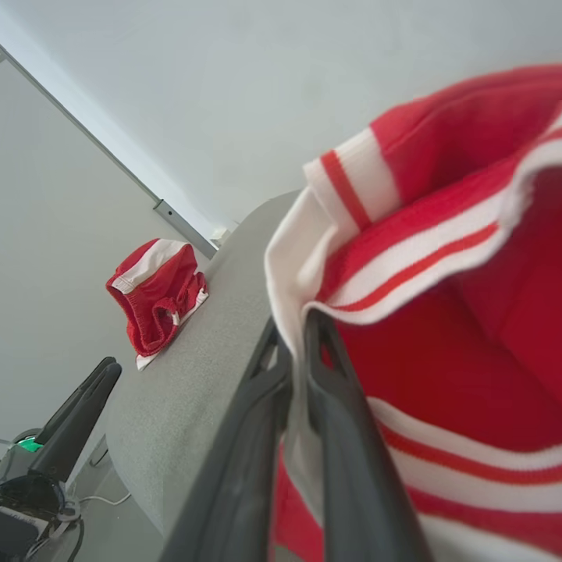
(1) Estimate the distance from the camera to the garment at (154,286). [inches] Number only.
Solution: 19.7
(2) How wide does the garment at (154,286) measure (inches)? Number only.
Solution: 4.5
